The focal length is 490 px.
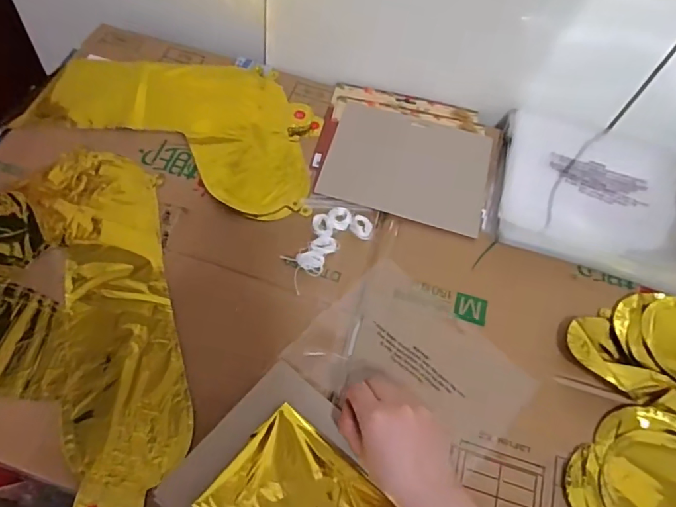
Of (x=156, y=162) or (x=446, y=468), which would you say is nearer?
(x=446, y=468)

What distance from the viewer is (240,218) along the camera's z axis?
55.8 centimetres

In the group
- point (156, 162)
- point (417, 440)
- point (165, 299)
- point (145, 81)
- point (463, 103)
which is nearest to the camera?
point (417, 440)

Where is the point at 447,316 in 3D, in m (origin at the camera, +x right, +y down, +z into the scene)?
(0.111, 0.069, 0.521)

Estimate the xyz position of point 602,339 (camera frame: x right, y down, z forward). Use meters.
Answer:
(0.267, 0.092, 0.528)

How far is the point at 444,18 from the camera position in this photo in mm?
676

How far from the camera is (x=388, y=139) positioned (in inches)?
25.00

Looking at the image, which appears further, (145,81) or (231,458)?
(145,81)

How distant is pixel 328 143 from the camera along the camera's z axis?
63.1 cm

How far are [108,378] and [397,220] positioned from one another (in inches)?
14.10

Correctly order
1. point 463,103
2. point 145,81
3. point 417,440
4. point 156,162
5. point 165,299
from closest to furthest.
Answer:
point 417,440 → point 165,299 → point 156,162 → point 145,81 → point 463,103

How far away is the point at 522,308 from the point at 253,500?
0.337m

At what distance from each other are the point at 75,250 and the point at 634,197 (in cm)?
65.2

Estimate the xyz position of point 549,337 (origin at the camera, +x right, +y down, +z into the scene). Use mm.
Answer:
(211, 89, 515)

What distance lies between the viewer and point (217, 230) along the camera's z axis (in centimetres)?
54.3

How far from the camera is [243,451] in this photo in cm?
39.4

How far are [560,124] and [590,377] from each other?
35.7 cm

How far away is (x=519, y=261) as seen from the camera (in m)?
0.576

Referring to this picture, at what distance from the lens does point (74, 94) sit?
0.621 m

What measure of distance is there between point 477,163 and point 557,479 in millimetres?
367

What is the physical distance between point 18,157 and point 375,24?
1.592ft

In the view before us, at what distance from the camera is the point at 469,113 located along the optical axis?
27.23 inches

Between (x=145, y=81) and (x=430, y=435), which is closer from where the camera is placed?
(x=430, y=435)
